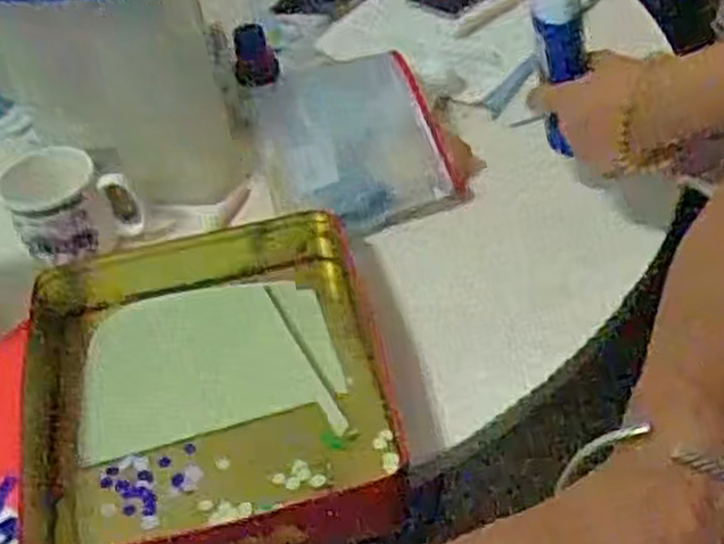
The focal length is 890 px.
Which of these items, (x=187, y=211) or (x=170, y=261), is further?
(x=187, y=211)

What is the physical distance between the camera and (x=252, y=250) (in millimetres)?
716

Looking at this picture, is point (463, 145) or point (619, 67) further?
point (463, 145)

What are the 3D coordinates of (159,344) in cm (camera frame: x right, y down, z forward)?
(-15.6, 5.6, 68.7)

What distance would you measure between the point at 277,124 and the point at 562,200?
27.3 centimetres

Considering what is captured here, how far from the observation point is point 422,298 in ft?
2.420

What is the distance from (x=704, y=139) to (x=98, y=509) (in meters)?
0.474

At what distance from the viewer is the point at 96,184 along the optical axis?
29.07 inches

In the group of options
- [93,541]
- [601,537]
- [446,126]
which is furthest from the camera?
[446,126]

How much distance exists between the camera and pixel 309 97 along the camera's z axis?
87.5cm

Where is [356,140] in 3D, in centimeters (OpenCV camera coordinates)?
(-0.5, -11.9, 81.8)

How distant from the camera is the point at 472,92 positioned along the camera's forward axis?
876 mm

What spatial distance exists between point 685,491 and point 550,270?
0.537m

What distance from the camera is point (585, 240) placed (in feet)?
2.471

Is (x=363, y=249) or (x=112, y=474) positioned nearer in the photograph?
(x=112, y=474)

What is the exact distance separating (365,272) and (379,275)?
0.043 ft

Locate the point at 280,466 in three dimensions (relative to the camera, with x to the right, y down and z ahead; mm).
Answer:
(-55, 131, 599)

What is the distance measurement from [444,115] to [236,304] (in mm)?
280

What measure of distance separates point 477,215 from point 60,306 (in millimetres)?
349

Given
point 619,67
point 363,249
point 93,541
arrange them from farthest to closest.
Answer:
1. point 363,249
2. point 619,67
3. point 93,541

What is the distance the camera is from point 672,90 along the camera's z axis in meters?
0.589

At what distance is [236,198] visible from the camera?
0.806 metres

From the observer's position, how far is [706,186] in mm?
631
